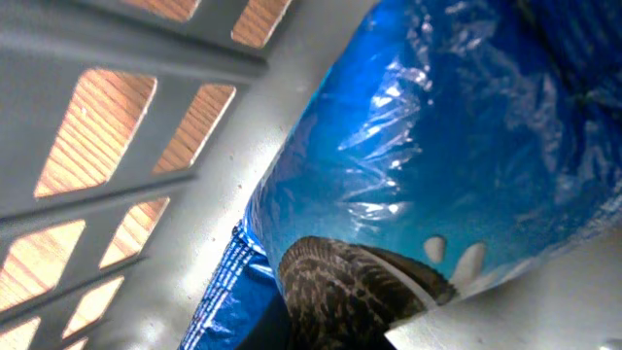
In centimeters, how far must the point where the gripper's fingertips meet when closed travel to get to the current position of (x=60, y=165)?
14.7

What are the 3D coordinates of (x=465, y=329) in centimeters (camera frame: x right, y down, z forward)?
(4.5, 4.5, 9.2)

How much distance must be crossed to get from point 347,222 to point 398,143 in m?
0.02

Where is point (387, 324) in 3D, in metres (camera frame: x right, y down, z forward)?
(0.015, 0.030, 0.063)

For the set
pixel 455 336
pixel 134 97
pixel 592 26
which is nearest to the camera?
pixel 592 26

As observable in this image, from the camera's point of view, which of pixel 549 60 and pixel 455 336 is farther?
pixel 455 336

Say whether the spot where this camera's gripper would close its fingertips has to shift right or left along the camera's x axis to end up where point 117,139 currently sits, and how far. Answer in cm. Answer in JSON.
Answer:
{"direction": "left", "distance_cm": 9.0}

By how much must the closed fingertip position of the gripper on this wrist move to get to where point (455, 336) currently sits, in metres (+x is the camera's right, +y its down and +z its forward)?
(0.043, 0.014, -0.002)

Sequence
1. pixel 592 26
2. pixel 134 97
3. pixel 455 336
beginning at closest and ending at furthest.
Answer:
pixel 592 26 → pixel 455 336 → pixel 134 97

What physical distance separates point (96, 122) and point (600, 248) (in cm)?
19.1

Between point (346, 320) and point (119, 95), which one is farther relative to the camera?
point (119, 95)

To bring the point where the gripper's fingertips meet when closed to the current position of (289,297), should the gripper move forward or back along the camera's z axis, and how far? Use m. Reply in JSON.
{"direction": "back", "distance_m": 0.026}

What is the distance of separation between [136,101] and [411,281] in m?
0.13

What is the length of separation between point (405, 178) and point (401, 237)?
1.2 cm

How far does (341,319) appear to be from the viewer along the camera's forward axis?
63 millimetres

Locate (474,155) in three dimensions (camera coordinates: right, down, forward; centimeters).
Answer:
(3.0, -0.4, 5.9)

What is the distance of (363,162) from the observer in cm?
6.1

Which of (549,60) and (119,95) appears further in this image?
(119,95)

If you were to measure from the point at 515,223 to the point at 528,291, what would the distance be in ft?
0.12

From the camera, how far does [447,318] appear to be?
9.3cm

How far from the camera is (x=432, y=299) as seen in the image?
0.07 meters

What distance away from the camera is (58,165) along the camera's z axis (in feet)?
0.52

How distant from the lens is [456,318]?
92 millimetres

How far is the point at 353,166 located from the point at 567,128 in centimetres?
4.0

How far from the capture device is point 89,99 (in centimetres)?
14.5

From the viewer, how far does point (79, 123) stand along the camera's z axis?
15.0cm

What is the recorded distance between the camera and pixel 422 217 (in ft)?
0.20
